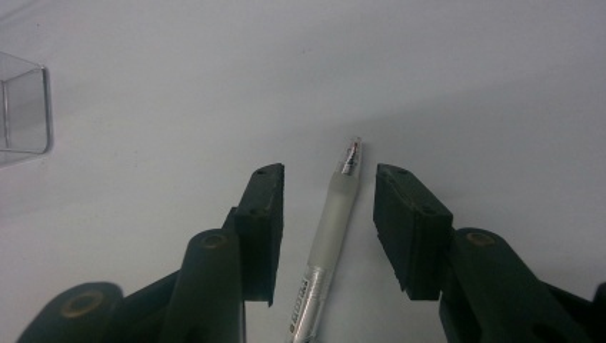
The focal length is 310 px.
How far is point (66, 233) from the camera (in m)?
0.19
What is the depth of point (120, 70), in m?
0.18
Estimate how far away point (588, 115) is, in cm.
10.9
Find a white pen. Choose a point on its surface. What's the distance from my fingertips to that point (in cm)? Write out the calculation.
Where the fingertips would meet: pixel (327, 189), depth ~ 11.2 cm
White pen: pixel (329, 237), depth ~ 12.7 cm
Forward = object depth - fingertip depth = 12.7 - 11.2 = 1.5 cm
Right of the fingertips ~ 0.2 cm
Down from the fingertips ~ 2.1 cm
Distance = sqrt(forward**2 + right**2 + down**2) = sqrt(1.5**2 + 0.2**2 + 2.1**2) = 2.6 cm
